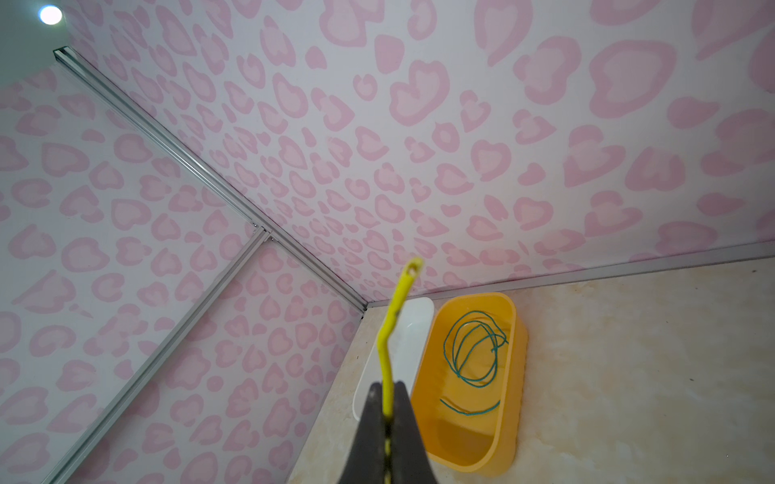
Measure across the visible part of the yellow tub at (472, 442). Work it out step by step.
True size: about 16.6 cm
Edges: (417, 376), (522, 387)
Apparent size = sqrt((522 - 417)^2 + (387 - 376)^2) = 106 px
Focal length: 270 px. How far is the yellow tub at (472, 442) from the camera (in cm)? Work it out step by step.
Depth = focal length * true size / apparent size = 270 * 16.6 / 106 = 42.3 cm
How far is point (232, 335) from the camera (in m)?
0.715
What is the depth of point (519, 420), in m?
0.375
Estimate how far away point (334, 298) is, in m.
0.912
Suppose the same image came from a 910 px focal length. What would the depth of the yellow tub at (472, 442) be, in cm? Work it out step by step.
Depth = focal length * true size / apparent size = 910 * 16.6 / 106 = 142.5 cm
